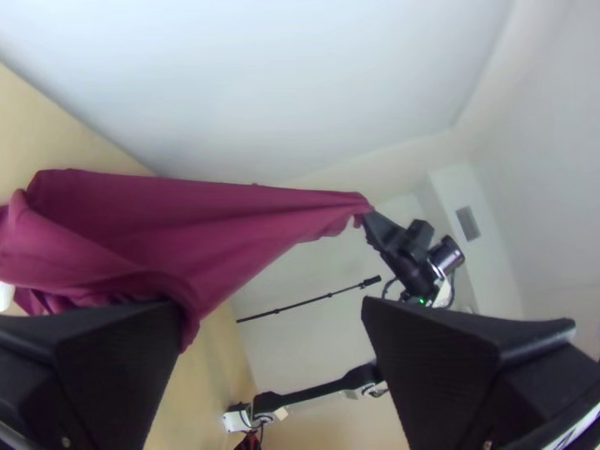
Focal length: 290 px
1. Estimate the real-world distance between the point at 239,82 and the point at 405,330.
I get 732 mm.
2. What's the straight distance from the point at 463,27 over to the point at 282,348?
Estimated: 1863 mm.
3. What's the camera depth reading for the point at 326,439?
1699 mm, roughly.
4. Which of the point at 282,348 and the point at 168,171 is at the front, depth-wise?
The point at 168,171 is closer.
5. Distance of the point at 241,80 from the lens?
I'd say 660 mm.
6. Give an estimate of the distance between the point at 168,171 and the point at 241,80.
Roughly 450 mm.
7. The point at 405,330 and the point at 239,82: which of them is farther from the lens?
The point at 239,82 is further.
